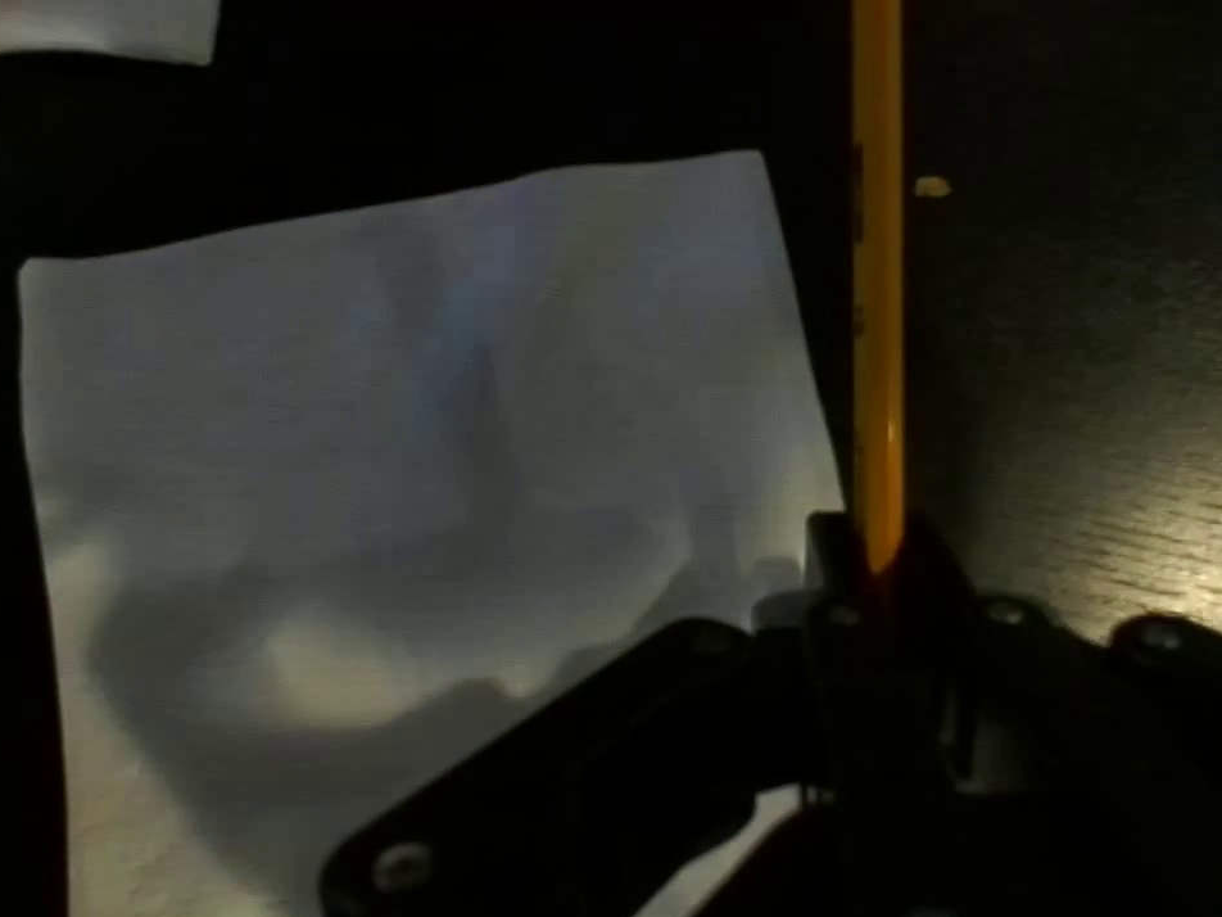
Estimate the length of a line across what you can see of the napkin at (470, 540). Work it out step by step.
True size ≈ 16.4 cm
Opposite edges: (51, 613), (837, 477)
Size in pixels = √((837 - 51)² + (613 - 477)²) = 798 px
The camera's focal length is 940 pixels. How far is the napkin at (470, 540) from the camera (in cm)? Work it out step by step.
Depth = focal length · true size / size in pixels = 940 · 16.4 / 798 = 19.3 cm
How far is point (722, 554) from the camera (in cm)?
19.5
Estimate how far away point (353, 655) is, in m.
0.190
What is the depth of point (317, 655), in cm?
19.0
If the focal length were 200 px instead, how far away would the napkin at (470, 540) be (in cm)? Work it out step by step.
Depth = focal length · true size / size in pixels = 200 · 16.4 / 798 = 4.1 cm
